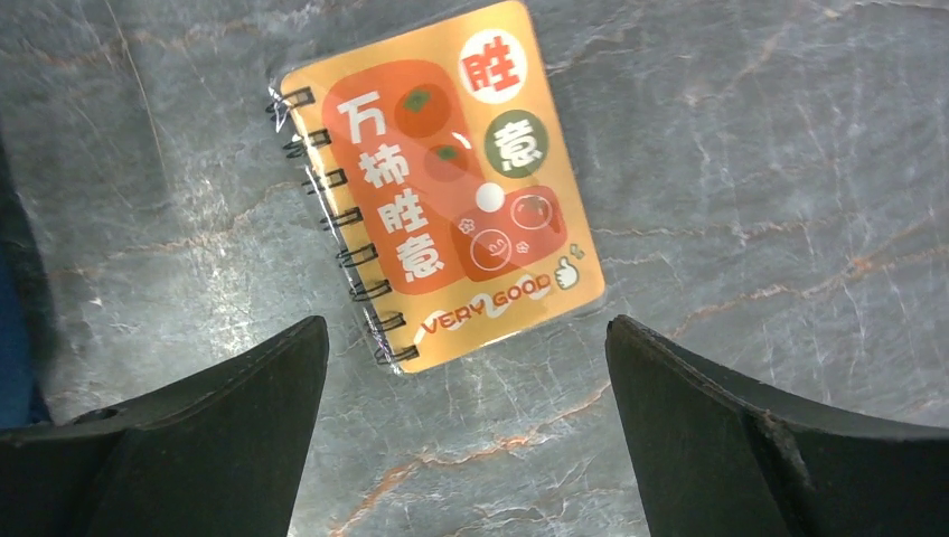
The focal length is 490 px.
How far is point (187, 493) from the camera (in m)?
0.07
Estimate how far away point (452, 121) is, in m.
0.15
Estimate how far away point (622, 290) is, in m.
0.19
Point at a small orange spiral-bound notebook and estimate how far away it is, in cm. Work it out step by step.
Position in the image: (420, 112)
Edge pixels: (391, 38), (488, 343)
Size in the image = √((488 − 391)² + (343 − 38)²) = 320 px
Real size ≈ 10.4 cm
Depth = focal length × real size ÷ size in the image = 490 × 10.4 ÷ 320 = 15.9 cm
